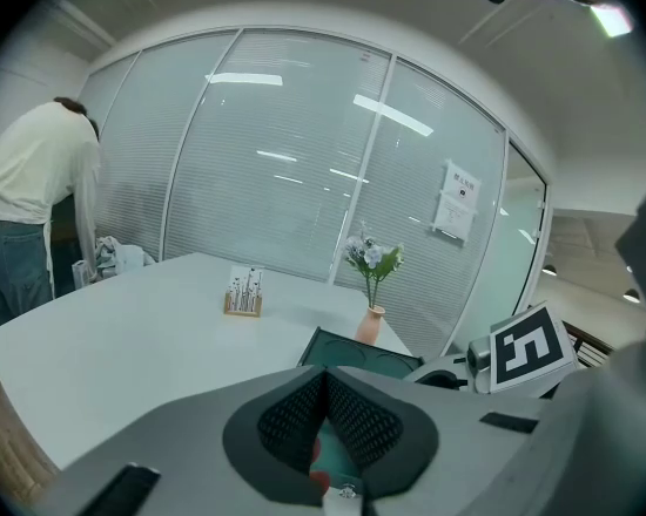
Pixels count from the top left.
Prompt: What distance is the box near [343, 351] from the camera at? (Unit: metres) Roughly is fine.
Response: 0.32

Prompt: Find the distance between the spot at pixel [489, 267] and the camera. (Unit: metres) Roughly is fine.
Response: 1.20

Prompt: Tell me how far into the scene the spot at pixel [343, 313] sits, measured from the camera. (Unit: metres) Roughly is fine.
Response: 0.67

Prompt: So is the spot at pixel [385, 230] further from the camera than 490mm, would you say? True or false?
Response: True

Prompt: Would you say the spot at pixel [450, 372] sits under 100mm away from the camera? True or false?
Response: False

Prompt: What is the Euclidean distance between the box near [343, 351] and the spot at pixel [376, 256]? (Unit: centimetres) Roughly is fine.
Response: 22

